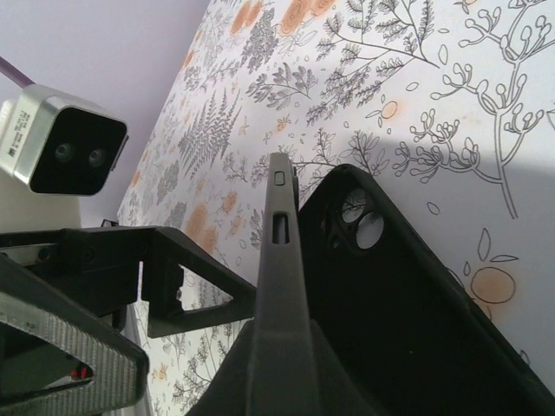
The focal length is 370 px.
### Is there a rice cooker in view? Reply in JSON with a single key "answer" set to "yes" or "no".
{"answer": "no"}

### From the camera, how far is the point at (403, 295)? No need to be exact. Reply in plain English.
The camera sees the point at (403, 295) at a depth of 128 mm.

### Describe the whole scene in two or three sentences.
A black phone case with a camera cutout lies on a white surface printed with line drawings of leaves and branches, plus some orange spots. Dark gripper parts reach in from the left and the bottom, with a small white and black device above them on the left. A plain pale area fills the upper left background.

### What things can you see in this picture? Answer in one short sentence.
I can see a black phone case, a patterned cloth or sheet with plant drawings, gripper parts, and a small white device with a black front.

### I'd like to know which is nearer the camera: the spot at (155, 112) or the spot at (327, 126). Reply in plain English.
From the camera's viewpoint, the closer of the spot at (155, 112) and the spot at (327, 126) is the spot at (327, 126).

